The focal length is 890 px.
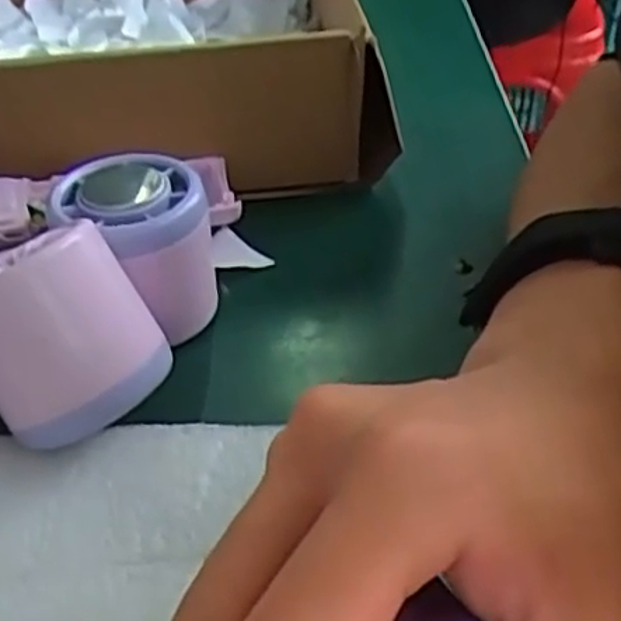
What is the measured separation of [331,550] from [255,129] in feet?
0.906

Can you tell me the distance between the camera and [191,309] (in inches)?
12.71

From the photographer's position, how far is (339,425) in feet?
0.527

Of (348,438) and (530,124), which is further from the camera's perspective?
(530,124)

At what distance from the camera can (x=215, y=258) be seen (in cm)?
36.7

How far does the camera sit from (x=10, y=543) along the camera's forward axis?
0.813 ft

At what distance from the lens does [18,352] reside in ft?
0.861

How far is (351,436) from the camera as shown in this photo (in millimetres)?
157

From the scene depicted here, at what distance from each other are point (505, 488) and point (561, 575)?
0.062 feet

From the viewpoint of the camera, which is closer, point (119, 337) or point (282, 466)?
point (282, 466)

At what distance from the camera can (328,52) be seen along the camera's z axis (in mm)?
371

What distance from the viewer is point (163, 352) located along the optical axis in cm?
28.3

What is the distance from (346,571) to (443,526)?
18 millimetres

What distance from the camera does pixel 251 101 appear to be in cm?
38.2

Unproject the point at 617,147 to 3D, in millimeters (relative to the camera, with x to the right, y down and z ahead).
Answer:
(103, -54, 303)

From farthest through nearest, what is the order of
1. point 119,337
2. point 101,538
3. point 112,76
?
point 112,76, point 119,337, point 101,538

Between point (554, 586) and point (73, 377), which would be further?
point (73, 377)

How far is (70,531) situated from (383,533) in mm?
137

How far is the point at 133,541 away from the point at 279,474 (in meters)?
0.106

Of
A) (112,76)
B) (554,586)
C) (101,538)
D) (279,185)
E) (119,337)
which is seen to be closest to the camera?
(554,586)

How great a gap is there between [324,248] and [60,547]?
18.4 cm

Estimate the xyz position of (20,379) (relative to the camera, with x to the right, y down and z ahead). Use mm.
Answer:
(-88, 21, 265)

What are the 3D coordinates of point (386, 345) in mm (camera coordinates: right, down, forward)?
(31, 14, 363)
